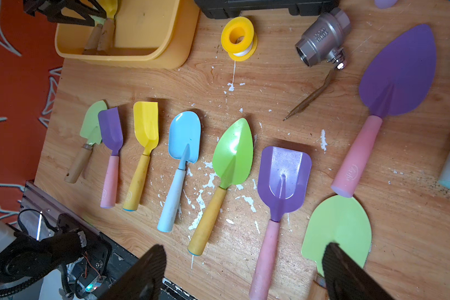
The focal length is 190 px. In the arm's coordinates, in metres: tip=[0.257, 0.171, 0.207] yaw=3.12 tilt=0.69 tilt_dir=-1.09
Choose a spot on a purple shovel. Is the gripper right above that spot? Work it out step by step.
Purple shovel: pixel (286, 164)
Going straight down, the gripper lands at: (293, 203)
Error right in the picture ≈ -0.008 m
Error up in the picture ≈ 0.052 m
Picture right, in the arm's axes = (cos(yaw), sin(yaw)) = (cos(3.12), sin(3.12)) = (-1.000, 0.022)
Picture up, in the arm's axes = (-sin(yaw), cos(yaw)) = (-0.022, -1.000)
Move = error right × picture right + error up × picture up = -0.008 × (-1.000, 0.022) + 0.052 × (-0.022, -1.000) = (0.007, -0.052) m
New position = tip + move = (0.257, 0.171) + (0.007, -0.052) = (0.264, 0.119) m
Distance to move = √(0.007² + (-0.052)²) = 0.052 m
Lined up (within 0.02 m)? 0.052 ≥ 0.02, so no
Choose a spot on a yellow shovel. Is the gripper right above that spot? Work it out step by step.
Yellow shovel: pixel (144, 109)
Going straight down, the gripper lands at: (293, 203)
Error right in the picture ≈ -0.290 m
Error up in the picture ≈ 0.160 m
Picture right, in the arm's axes = (cos(yaw), sin(yaw)) = (cos(3.12), sin(3.12)) = (-1.000, 0.022)
Picture up, in the arm's axes = (-sin(yaw), cos(yaw)) = (-0.022, -1.000)
Move = error right × picture right + error up × picture up = -0.290 × (-1.000, 0.022) + 0.160 × (-0.022, -1.000) = (0.286, -0.166) m
New position = tip + move = (0.257, 0.171) + (0.286, -0.166) = (0.543, 0.005) m
Distance to move = √(0.286² + (-0.166)²) = 0.331 m
Lined up (within 0.02 m)? 0.331 ≥ 0.02, so no
